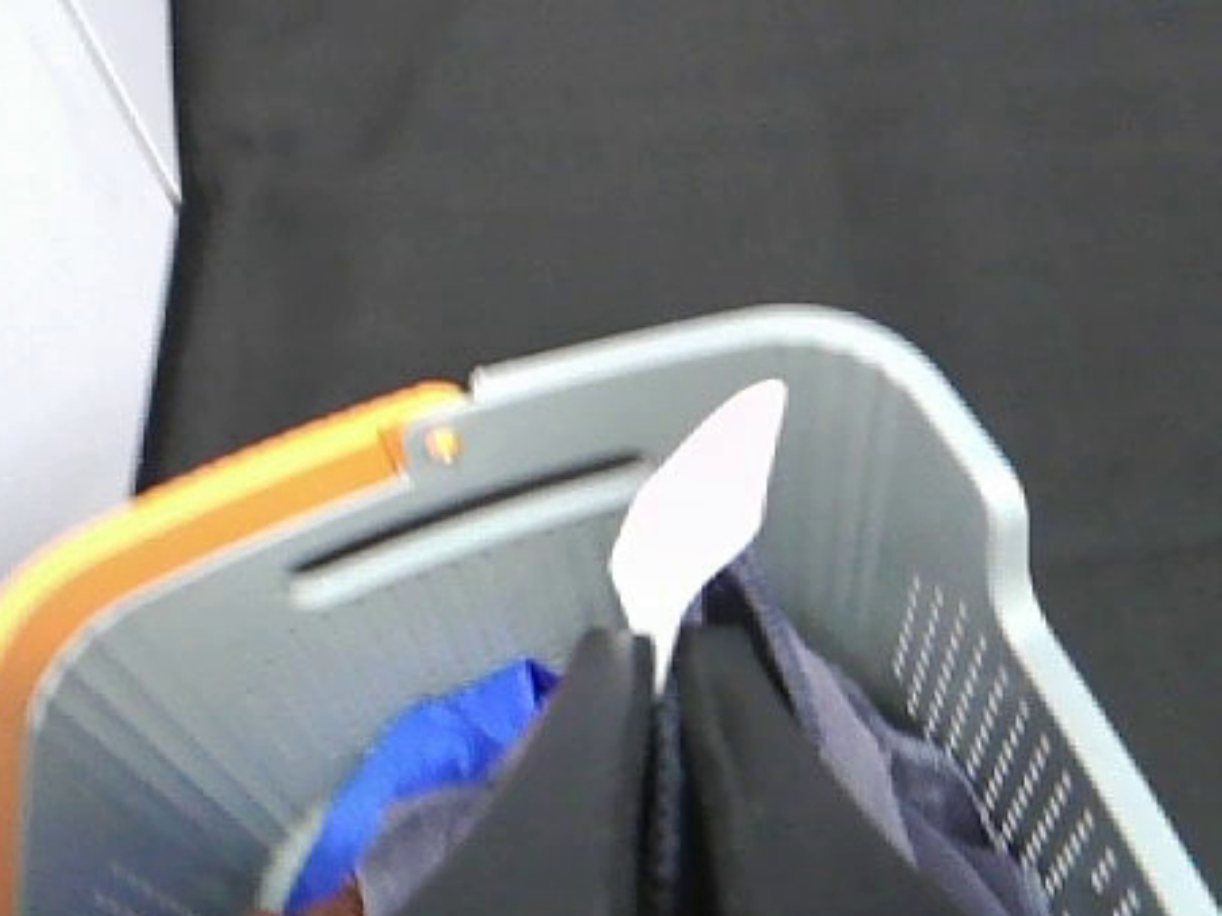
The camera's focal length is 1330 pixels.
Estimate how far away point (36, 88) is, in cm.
55.0
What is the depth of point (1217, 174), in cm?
63.3
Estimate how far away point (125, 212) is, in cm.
61.5
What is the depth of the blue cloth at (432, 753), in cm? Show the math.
Physical size ~ 9.7 cm
Edges: (315, 844), (545, 667)
Size in pixels = sqrt((545 - 315)**2 + (844 - 667)**2) = 290 px
Depth = focal length * physical size / size in pixels = 1330 * 9.7 / 290 = 44.5 cm
